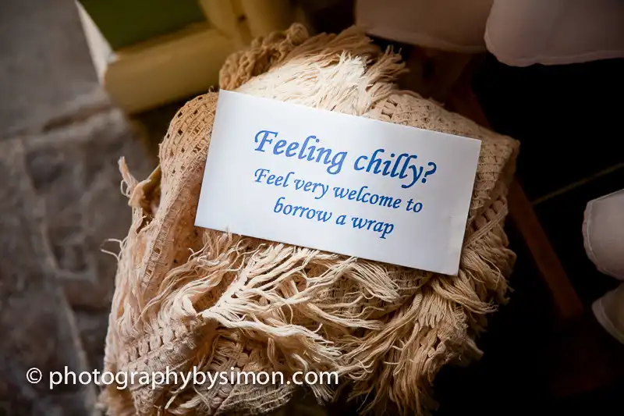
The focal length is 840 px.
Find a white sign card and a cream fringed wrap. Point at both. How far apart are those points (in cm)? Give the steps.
White sign card: at (338, 183), depth ~ 61.9 cm
Cream fringed wrap: at (286, 281), depth ~ 61.3 cm
Difference in the image plane ~ 8.1 cm
Depth difference = 61.9 - 61.3 = 0.6 cm
Total distance = sqrt(difference in the image plane**2 + depth difference**2) = sqrt(8.1**2 + 0.6**2) = 8.1 cm
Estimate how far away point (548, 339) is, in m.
0.830
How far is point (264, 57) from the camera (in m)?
0.696
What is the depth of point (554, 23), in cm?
59.7
